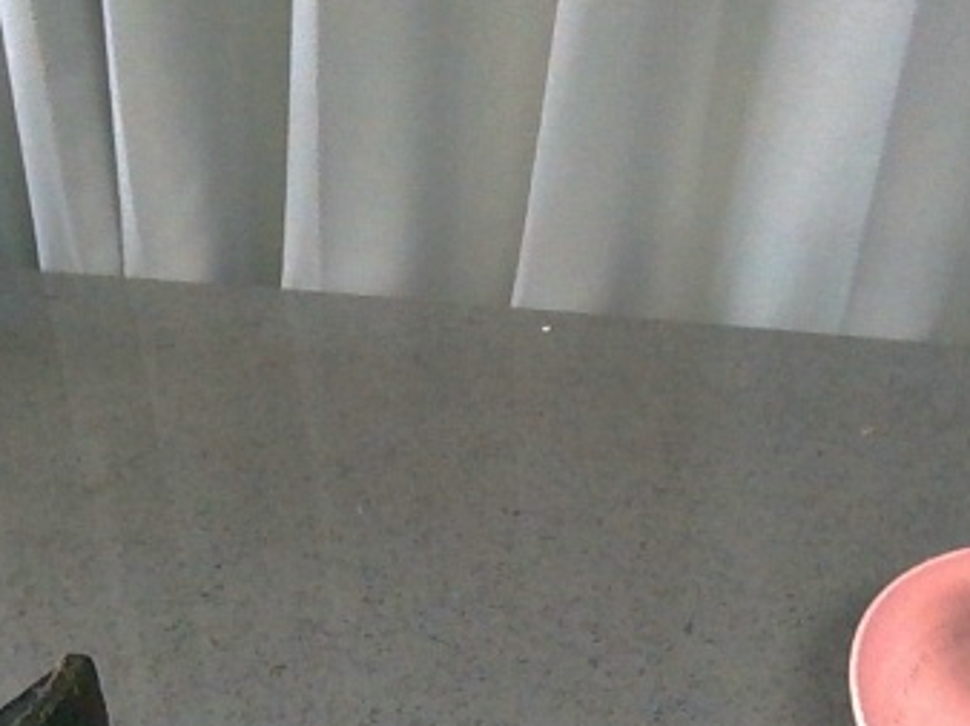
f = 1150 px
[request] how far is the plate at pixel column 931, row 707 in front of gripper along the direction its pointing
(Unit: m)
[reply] 0.250
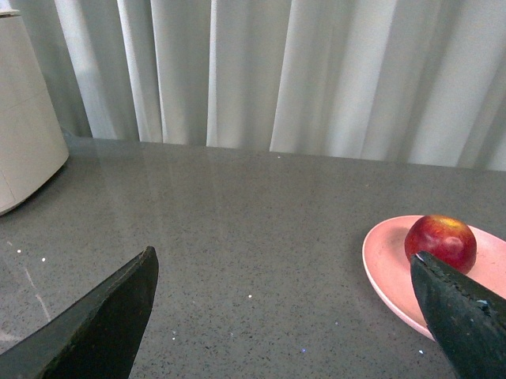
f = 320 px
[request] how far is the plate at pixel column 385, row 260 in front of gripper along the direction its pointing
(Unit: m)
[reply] 0.251
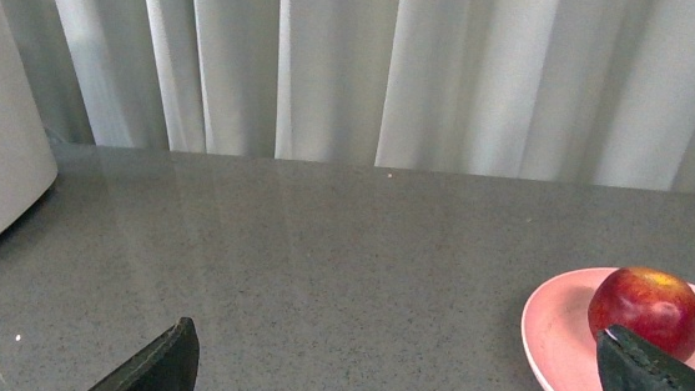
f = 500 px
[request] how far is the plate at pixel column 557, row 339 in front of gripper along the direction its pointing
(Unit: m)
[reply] 0.252
